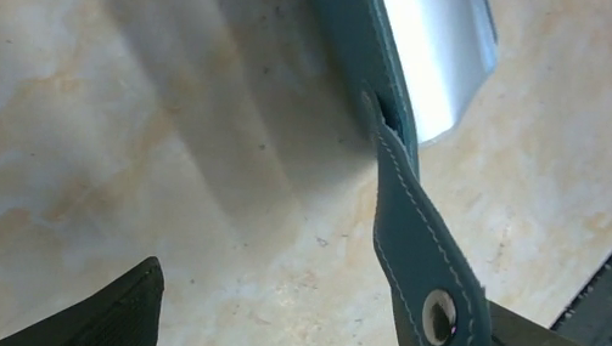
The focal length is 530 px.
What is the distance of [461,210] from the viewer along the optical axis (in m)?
0.265

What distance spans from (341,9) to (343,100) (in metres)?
0.044

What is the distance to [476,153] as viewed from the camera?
0.263 metres

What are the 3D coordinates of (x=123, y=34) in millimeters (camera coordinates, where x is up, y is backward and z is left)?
(39, -148, 51)

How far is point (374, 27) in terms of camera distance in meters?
0.152

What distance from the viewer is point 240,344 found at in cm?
19.4

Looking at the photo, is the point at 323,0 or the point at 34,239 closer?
the point at 34,239

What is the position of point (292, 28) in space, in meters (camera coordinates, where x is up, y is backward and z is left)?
(0.049, -0.183, 0.005)

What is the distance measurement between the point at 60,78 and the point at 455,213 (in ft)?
0.628

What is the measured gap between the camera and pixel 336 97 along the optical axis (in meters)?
0.201

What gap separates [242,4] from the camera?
16.9 centimetres

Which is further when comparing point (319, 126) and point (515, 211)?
point (515, 211)

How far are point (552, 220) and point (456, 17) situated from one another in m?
0.184

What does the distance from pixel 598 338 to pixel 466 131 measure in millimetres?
247

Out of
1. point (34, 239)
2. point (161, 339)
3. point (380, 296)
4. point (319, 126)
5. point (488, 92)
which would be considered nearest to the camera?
point (34, 239)

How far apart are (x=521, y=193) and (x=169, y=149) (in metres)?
0.212

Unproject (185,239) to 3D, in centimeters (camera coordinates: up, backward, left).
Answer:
(-2.2, -17.1, 4.0)

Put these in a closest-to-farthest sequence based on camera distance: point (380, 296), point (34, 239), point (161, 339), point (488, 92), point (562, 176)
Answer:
point (34, 239)
point (161, 339)
point (380, 296)
point (488, 92)
point (562, 176)

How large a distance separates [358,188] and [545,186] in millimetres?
153

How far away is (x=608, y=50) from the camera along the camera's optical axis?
327 mm

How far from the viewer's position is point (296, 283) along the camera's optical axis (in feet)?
0.673

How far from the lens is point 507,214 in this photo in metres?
0.293

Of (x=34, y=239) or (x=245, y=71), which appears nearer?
(x=34, y=239)
